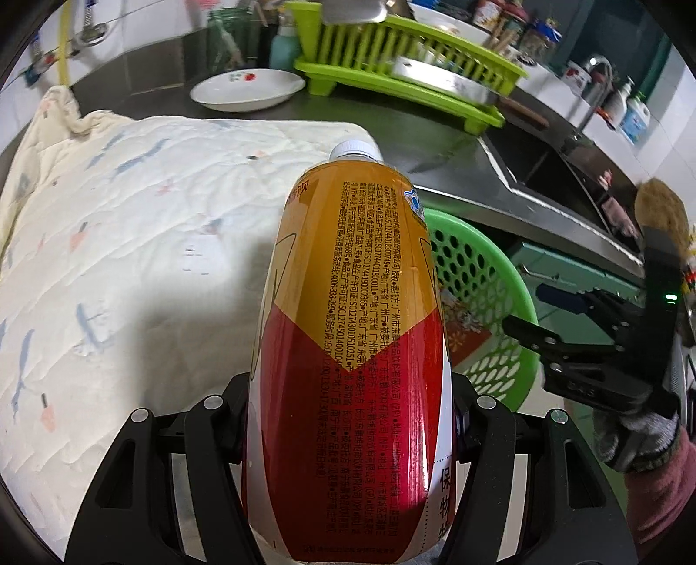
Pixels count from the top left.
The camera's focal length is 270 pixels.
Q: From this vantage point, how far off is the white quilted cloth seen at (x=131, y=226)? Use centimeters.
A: 18.2
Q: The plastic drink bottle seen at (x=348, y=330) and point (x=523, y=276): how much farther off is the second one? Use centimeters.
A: 37.1
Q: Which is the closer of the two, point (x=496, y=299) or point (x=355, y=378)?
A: point (x=355, y=378)
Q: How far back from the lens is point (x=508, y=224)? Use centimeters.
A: 33.1
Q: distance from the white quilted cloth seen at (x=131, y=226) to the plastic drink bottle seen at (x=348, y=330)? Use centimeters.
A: 23.9
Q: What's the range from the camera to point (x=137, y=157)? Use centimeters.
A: 22.5
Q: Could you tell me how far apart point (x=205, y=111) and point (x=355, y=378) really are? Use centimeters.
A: 43.7
